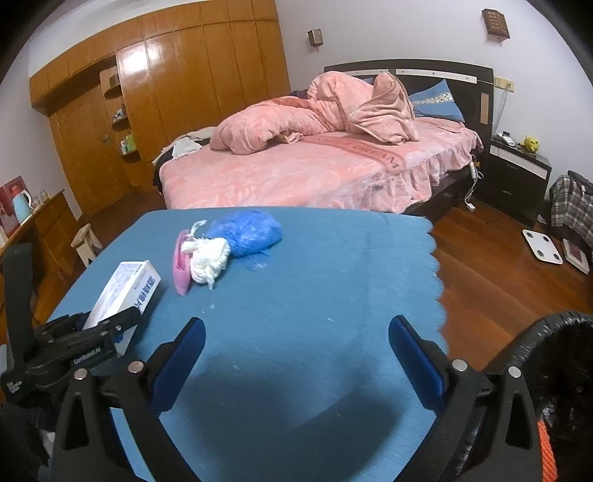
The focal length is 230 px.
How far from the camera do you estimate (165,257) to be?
30.4 cm

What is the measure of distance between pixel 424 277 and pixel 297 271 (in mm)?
139

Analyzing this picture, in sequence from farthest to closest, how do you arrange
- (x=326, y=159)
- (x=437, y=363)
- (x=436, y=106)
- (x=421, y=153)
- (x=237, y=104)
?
(x=237, y=104), (x=436, y=106), (x=421, y=153), (x=326, y=159), (x=437, y=363)

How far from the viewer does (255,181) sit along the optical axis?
1.981ft

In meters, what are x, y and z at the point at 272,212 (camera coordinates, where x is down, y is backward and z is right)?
(-0.064, -0.349, -0.037)

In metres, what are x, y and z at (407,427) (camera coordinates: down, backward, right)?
(0.121, -0.110, 0.077)

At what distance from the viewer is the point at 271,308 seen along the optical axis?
210 mm

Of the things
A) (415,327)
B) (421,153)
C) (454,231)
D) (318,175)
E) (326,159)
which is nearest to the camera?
(415,327)

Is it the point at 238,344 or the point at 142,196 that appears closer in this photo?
the point at 238,344

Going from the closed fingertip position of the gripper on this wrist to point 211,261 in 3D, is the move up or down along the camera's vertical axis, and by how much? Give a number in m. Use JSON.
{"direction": "up", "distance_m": 0.027}

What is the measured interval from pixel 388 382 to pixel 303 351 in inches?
2.83

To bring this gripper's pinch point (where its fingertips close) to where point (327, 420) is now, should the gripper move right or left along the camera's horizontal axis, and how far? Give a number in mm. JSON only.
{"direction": "right", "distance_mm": 20}

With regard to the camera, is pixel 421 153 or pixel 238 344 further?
pixel 421 153

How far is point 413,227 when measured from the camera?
0.277m

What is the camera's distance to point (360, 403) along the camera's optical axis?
0.131 meters

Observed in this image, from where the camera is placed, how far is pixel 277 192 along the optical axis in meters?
0.539

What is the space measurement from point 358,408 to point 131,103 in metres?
3.185

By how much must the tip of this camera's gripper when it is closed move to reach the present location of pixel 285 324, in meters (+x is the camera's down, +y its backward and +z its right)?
(0.026, -0.065, -0.011)

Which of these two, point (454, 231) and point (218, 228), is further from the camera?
point (454, 231)

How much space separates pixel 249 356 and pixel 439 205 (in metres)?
1.166

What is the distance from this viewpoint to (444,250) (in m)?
0.923

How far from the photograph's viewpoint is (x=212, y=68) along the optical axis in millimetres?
2071

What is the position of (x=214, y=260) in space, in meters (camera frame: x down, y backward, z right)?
(0.007, -0.229, -0.087)

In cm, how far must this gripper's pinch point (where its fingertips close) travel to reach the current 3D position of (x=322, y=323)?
6.9

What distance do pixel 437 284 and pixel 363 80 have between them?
2.384 metres

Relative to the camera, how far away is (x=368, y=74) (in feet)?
5.542

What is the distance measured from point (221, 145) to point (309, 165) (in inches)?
23.82
